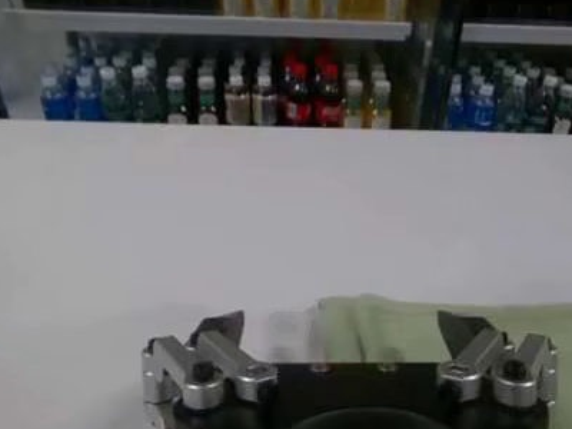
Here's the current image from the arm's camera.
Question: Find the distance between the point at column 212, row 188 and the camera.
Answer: 0.359 metres

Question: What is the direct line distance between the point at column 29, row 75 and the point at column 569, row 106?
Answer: 1.327 metres

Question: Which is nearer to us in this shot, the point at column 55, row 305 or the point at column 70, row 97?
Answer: the point at column 55, row 305

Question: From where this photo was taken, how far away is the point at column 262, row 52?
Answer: 1.296 metres

